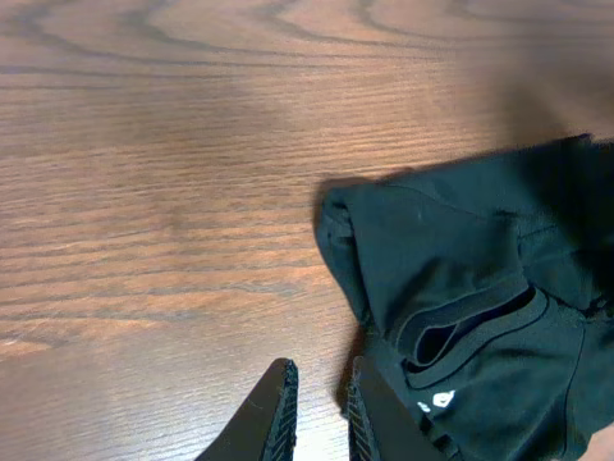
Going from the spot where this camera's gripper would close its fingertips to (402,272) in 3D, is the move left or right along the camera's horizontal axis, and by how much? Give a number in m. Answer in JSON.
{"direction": "right", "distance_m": 0.076}

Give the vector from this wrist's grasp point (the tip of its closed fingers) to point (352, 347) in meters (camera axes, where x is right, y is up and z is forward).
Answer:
(0.035, -0.058, 0.231)

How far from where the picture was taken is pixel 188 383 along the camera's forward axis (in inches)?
11.74

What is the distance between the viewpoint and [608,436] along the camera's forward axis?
353 millimetres

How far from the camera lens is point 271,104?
14.06 inches

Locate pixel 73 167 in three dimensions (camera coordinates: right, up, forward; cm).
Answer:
(-17.6, 4.8, 31.4)

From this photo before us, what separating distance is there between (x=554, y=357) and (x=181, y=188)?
337 mm

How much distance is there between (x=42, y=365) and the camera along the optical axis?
283mm

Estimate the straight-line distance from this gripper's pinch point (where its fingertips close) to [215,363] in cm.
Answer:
22.9

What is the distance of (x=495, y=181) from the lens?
377mm

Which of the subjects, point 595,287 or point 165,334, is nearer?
point 165,334

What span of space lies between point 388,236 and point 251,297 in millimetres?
121

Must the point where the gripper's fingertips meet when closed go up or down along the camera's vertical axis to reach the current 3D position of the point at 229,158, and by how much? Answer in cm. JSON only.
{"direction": "up", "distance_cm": 9.3}

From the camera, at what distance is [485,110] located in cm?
40.0

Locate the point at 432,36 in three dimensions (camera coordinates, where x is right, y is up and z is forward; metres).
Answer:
(0.125, 0.192, 0.406)

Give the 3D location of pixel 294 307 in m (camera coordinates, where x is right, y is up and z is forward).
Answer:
(-0.009, -0.060, 0.324)

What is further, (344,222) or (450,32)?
(450,32)

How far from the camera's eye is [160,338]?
0.301 metres

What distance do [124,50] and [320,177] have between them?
19.1cm

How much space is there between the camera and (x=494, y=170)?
37.9 cm

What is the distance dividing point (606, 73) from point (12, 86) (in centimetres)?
57.0

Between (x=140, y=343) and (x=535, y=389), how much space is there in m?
0.311

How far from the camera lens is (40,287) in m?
0.293

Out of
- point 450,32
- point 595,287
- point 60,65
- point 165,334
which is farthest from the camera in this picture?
point 450,32

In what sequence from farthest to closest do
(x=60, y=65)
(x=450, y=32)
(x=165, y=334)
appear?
1. (x=450, y=32)
2. (x=60, y=65)
3. (x=165, y=334)

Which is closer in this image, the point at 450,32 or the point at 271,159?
the point at 271,159

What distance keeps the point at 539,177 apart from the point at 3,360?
455 mm
